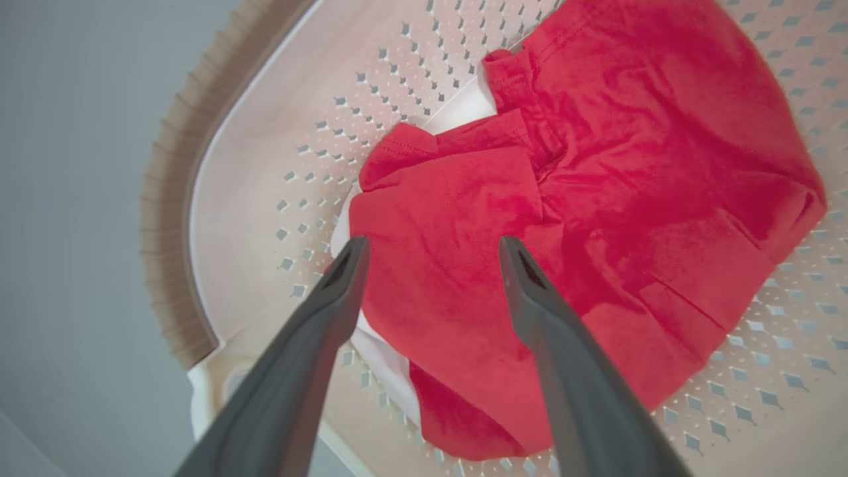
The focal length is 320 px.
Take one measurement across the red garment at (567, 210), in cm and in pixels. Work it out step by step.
Real size: about 17.5 cm
Opposite edges: (496, 105), (683, 381)
Apparent size = sqrt((683 - 496)^2 + (381 - 105)^2) = 333 px
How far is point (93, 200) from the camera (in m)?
0.20
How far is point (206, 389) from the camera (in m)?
0.09
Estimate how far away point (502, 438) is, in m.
0.14
